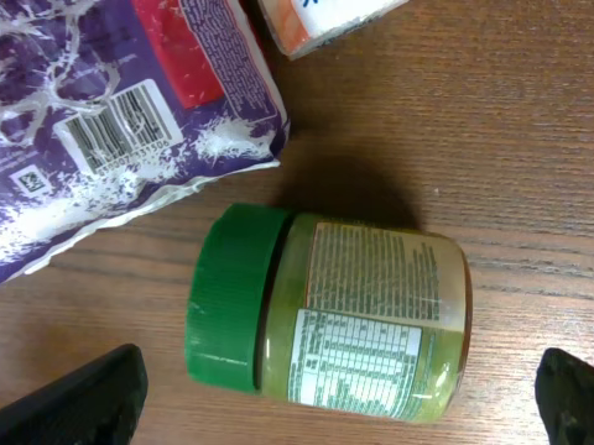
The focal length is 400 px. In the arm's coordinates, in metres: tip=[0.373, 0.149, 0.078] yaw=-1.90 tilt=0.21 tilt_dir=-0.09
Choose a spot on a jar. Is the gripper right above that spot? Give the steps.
Jar: pixel (331, 319)
Spot straight below the gripper: (342, 326)
Offset right in the image ≈ -0.004 m
Offset up in the image ≈ 0.002 m
Image right, in the arm's axes = (cos(yaw), sin(yaw)) = (cos(-1.90), sin(-1.90)) = (-0.323, -0.946)
Image up, in the arm's axes = (-sin(yaw), cos(yaw)) = (0.946, -0.323)
Move = offset right × image right + offset up × image up = -0.004 × (-0.323, -0.946) + 0.002 × (0.946, -0.323) = (0.003, 0.003) m
Goal = tip + move = (0.373, 0.149) + (0.003, 0.003) = (0.376, 0.152) m
Length of the move = √(0.003² + 0.003²) = 0.004 m
Lined up (within 0.02 m)? 0.004 < 0.02, so yes
